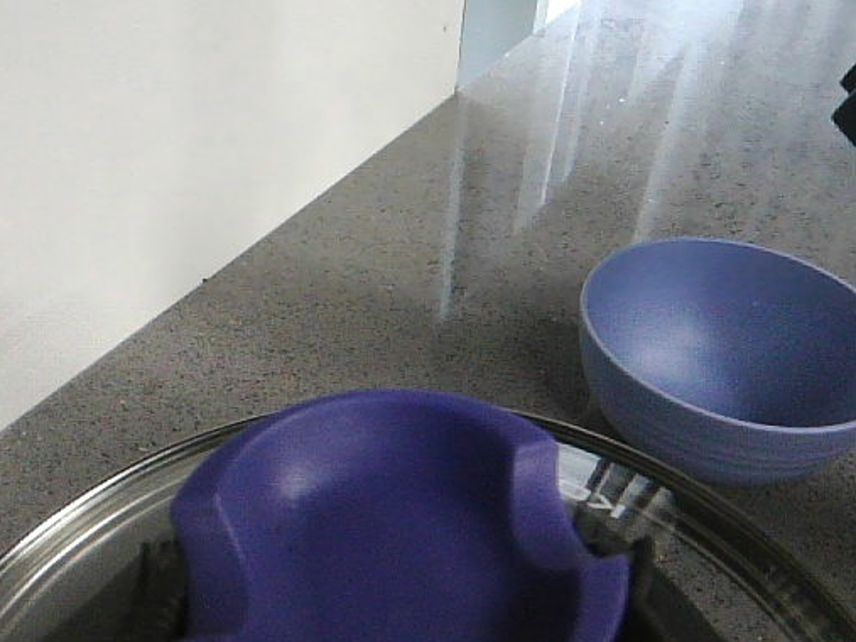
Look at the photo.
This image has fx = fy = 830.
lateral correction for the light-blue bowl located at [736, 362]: Right.
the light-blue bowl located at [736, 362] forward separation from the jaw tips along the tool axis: 33 cm.
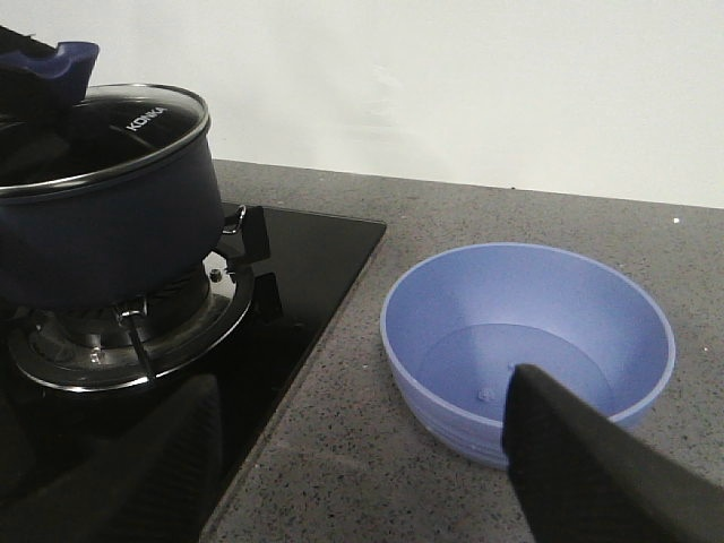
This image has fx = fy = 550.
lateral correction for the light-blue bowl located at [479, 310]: Right.
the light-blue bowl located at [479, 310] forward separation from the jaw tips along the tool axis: 24 cm.
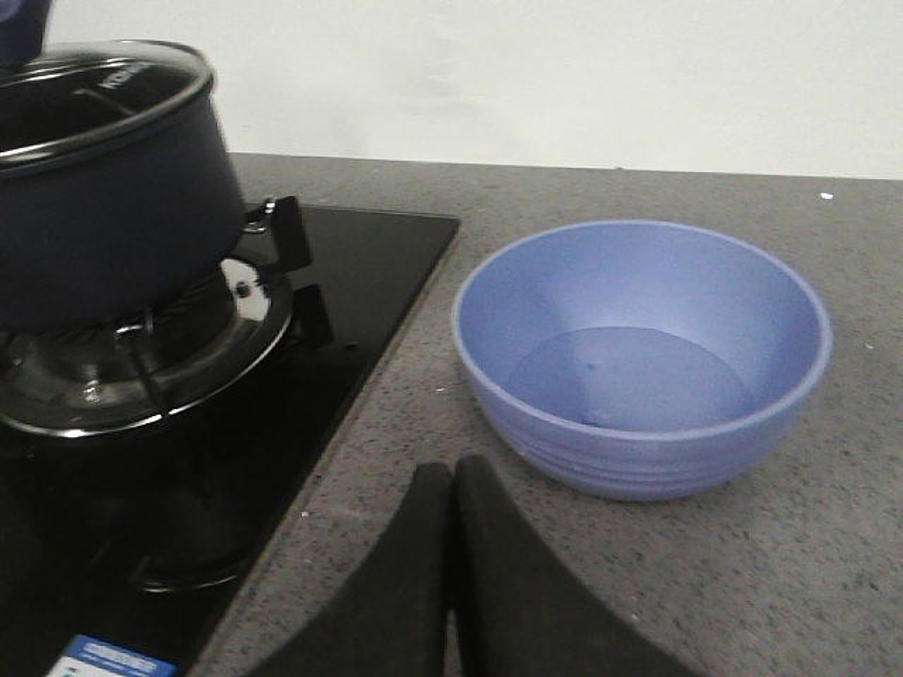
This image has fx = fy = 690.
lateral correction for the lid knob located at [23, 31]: Left.
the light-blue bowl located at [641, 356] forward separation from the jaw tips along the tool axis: 23 cm.
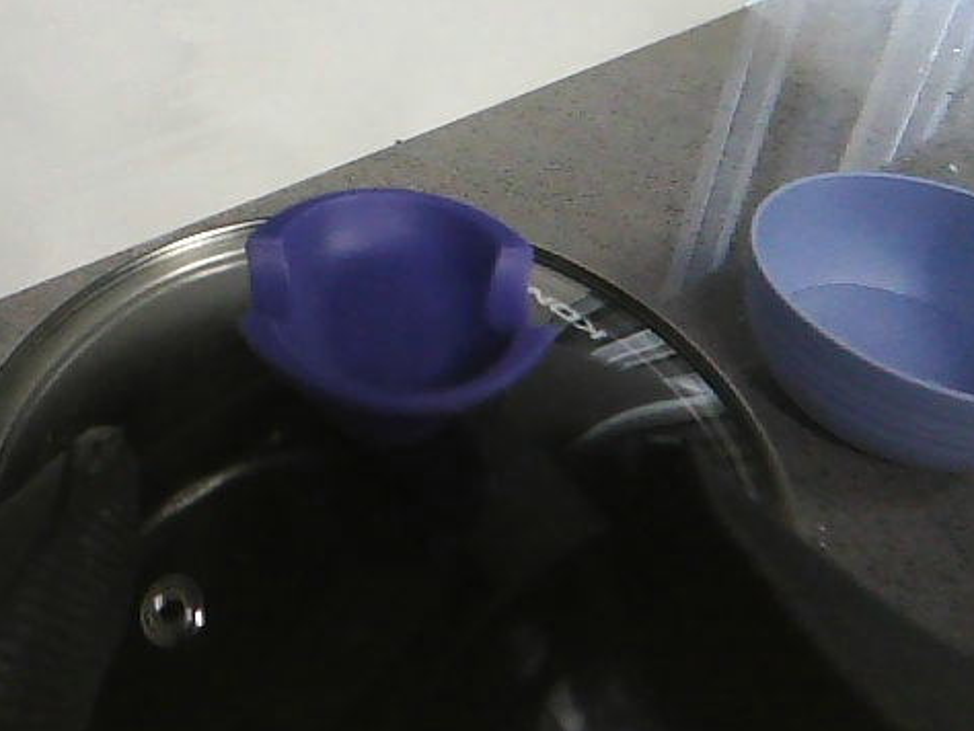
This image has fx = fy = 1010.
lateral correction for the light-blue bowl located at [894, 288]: Right.
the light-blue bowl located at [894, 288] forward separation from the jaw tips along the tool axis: 34 cm.
